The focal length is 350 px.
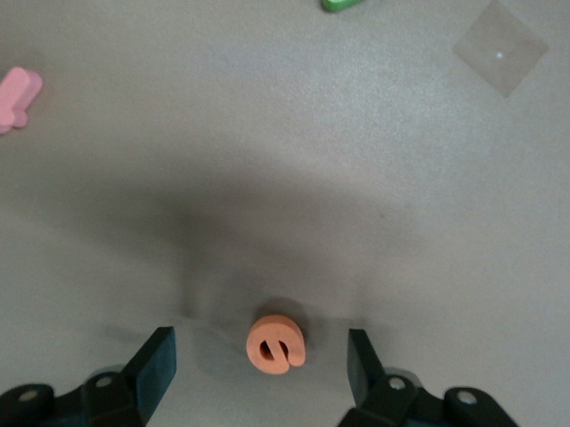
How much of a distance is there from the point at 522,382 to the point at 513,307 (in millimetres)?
39

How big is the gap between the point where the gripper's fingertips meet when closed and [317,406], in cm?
4.2

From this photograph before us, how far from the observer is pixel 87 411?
9.6 cm

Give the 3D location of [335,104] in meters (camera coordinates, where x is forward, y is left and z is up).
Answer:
(0.142, -0.020, 0.046)

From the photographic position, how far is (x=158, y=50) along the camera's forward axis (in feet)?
0.46

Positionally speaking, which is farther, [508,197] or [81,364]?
[81,364]

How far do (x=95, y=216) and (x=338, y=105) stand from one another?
117 mm

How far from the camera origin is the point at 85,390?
0.10 m

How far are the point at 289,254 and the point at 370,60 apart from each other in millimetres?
88

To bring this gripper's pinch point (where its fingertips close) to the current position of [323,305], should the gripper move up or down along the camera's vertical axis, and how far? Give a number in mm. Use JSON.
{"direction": "up", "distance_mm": 18}

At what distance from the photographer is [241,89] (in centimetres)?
14.2

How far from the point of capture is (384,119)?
0.467 ft

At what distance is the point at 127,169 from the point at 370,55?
0.11 meters

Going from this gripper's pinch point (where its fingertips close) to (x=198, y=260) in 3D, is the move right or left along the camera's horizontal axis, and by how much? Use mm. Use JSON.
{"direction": "left", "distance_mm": 29}

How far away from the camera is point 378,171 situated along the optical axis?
0.479 feet

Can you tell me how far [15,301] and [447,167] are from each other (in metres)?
0.21

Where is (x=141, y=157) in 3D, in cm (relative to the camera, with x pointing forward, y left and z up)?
(14.8, 6.3, 2.5)

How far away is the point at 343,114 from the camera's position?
0.468ft

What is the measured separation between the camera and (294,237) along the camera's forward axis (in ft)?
0.50

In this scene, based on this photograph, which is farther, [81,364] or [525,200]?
[81,364]

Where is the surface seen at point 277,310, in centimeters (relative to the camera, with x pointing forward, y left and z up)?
(15.9, 0.5, -4.4)

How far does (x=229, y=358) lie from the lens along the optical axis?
0.16m

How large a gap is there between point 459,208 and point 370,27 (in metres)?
0.08

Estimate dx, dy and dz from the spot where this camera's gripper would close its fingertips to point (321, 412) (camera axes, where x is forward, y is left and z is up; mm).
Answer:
(3, -28, -37)
